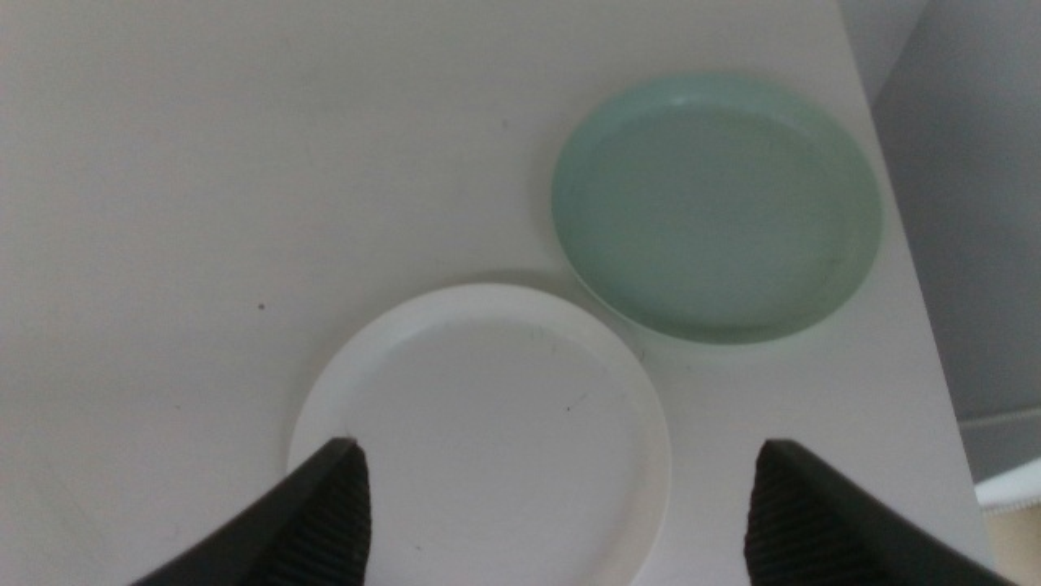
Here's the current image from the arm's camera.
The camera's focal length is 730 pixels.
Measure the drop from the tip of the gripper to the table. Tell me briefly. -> I'd estimate 25.0 cm.
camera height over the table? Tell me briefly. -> The camera is at 37.0 cm.
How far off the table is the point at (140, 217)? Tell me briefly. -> Its height is 0.0 cm.
